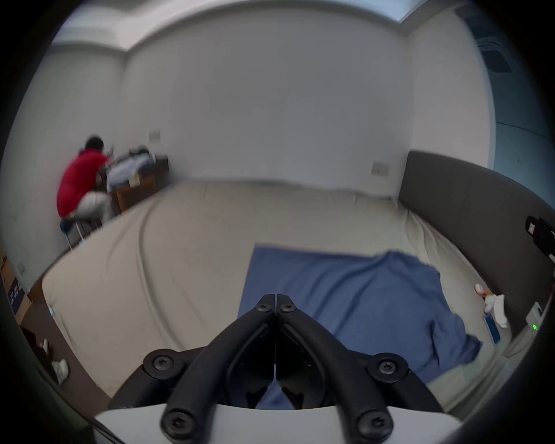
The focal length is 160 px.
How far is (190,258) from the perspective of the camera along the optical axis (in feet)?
1.512

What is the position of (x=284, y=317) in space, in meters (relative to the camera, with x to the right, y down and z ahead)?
(0.004, 0.050, 0.079)

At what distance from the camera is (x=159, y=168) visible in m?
1.220

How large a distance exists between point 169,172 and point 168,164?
0.276ft

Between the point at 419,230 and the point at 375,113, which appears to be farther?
the point at 375,113

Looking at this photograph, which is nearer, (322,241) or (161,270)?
(161,270)

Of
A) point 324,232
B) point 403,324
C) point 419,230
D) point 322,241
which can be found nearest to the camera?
point 403,324

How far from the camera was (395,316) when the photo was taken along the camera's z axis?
303 millimetres

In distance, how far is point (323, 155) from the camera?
1.229m

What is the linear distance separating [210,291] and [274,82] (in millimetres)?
1429

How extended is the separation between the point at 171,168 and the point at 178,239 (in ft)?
4.097

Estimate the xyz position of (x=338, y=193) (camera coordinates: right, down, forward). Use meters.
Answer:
(0.474, -0.232, 1.215)

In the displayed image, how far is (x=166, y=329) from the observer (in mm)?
249

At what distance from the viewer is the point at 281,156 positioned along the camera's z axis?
126.8 cm

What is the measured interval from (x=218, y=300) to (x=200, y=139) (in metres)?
1.403

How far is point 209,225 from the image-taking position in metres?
0.656

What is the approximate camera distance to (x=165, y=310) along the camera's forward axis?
290 millimetres

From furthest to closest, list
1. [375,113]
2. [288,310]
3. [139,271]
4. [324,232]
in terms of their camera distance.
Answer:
[375,113], [324,232], [139,271], [288,310]

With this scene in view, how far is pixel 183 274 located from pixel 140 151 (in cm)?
138.3

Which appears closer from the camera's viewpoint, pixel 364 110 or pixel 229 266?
pixel 229 266

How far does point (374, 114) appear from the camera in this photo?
3.303 ft

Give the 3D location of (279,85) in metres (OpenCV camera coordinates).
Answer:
(0.012, -1.079, 1.000)

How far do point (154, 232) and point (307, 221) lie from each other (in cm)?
67.9
